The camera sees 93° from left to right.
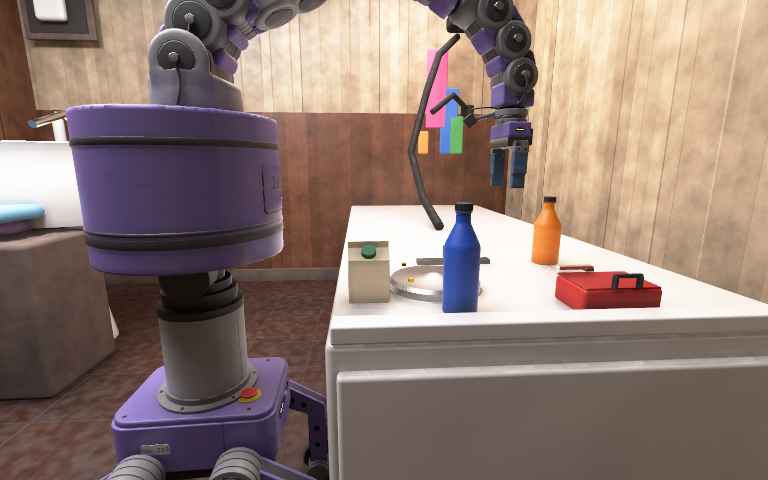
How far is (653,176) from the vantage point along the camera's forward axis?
144.6cm

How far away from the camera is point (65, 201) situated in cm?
149.8

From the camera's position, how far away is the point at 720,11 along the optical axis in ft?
3.842

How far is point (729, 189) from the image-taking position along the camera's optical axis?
3.773 ft

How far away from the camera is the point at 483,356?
629mm

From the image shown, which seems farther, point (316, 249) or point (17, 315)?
point (316, 249)

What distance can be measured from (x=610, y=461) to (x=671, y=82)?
4.493 feet

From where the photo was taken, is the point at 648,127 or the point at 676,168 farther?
the point at 648,127

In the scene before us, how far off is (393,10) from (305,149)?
3.793ft

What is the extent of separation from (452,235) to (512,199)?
227.1 cm

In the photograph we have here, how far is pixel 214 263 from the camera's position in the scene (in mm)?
607

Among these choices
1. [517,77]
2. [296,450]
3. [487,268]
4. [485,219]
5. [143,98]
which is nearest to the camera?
[517,77]

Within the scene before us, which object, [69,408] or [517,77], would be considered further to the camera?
[69,408]

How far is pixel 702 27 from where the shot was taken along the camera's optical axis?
48.53 inches

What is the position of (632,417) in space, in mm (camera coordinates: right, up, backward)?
(441, -315, -650)

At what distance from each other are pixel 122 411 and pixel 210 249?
40.8 centimetres

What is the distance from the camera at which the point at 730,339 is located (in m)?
0.655

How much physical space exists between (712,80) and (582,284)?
1.031m

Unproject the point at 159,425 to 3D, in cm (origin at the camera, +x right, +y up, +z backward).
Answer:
(-42.3, -35.0, -69.2)

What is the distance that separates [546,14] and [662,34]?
104.4cm

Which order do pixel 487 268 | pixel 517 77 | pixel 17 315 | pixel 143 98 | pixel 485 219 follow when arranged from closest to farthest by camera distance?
pixel 517 77 < pixel 487 268 < pixel 17 315 < pixel 485 219 < pixel 143 98

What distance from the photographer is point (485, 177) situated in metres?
2.863

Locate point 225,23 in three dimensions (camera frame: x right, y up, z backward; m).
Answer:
(-0.272, 0.371, -0.628)
